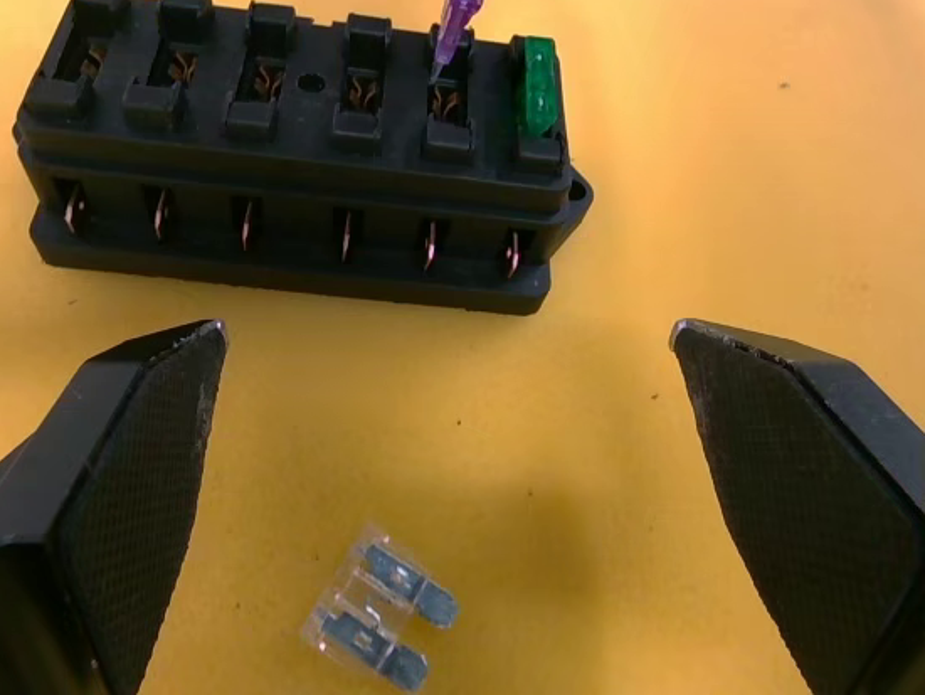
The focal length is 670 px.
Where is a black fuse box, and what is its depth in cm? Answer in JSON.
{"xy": [305, 155], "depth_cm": 11.3}
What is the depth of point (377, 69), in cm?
12.6
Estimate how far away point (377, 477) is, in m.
0.115
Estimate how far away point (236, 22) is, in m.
0.127
